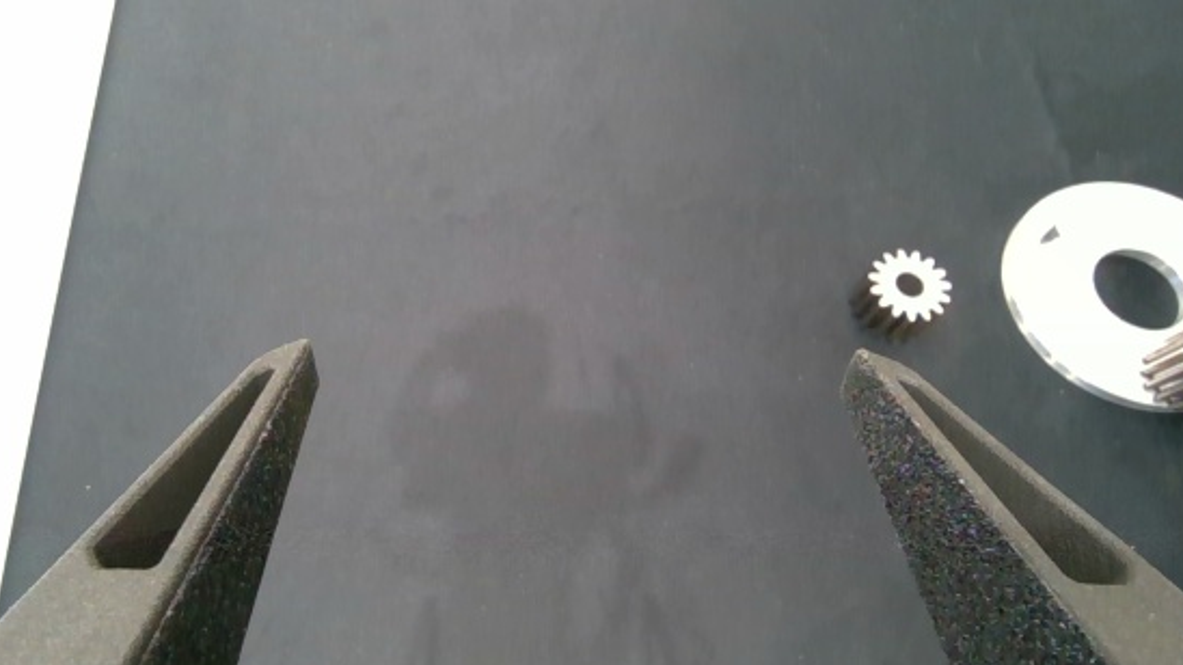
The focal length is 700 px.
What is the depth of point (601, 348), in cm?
38.5
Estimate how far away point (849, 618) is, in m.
0.334
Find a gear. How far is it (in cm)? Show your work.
Position in the image: (903, 290)
Edge pixels: (879, 330), (930, 257)
Apparent size = sqrt((930 - 879)^2 + (330 - 257)^2) = 89 px
Real size ≈ 4.7 cm
Depth = focal length * real size / apparent size = 700 * 4.7 / 89 = 37.0 cm
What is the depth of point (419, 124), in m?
0.438
